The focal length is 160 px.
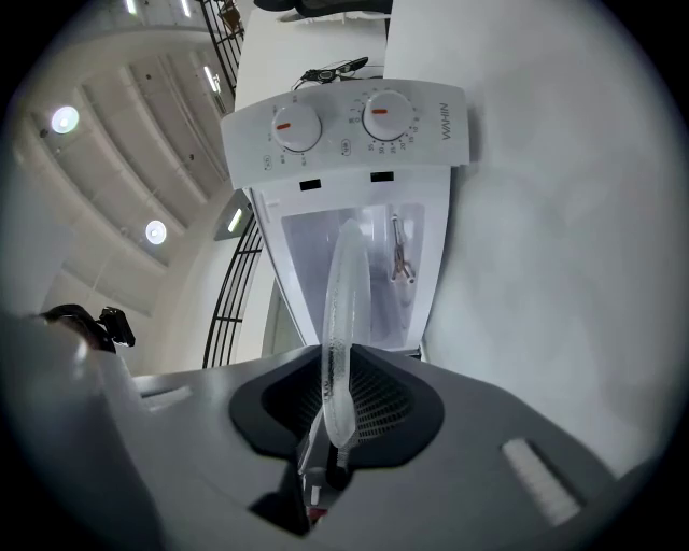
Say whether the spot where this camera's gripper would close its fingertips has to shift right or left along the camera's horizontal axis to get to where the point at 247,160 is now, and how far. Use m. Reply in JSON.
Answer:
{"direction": "left", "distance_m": 0.085}

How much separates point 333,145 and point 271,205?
0.323ft

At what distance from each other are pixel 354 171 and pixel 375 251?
349mm

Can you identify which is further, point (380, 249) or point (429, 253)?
point (380, 249)

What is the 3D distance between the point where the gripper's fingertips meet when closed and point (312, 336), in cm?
20.5

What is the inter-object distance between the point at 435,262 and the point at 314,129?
0.20m

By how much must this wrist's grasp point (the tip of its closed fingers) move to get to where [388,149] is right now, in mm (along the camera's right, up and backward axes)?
(42, 157, -8)

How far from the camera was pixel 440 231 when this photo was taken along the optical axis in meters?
0.18

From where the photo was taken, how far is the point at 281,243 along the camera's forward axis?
19.7 cm

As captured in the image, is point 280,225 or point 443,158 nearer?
point 443,158

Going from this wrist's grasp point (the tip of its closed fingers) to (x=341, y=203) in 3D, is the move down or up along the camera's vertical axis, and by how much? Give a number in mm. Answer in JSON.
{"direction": "up", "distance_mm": 129}

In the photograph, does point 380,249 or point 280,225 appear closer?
point 280,225

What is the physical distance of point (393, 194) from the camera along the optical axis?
0.16 meters

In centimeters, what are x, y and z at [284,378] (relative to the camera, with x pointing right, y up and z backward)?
(-2.9, -5.0, -6.7)

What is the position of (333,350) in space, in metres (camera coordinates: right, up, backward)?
(-0.009, -0.052, -0.103)

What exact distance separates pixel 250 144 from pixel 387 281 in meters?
0.46

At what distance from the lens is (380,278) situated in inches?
20.85

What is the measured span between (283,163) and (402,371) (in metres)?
0.18

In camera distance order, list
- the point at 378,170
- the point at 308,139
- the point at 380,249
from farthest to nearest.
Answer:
the point at 380,249 → the point at 378,170 → the point at 308,139

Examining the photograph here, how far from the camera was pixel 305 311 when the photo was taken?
0.845 feet

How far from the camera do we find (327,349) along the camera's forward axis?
0.10 metres

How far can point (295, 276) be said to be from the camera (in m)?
0.22

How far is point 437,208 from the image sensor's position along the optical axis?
16.5cm

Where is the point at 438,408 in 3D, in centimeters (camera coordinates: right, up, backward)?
(3.5, -5.2, -4.7)

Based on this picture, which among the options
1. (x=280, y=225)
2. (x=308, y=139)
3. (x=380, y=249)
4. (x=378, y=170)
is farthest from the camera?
(x=380, y=249)

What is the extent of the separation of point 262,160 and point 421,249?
0.659 feet

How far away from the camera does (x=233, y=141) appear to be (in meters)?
0.11
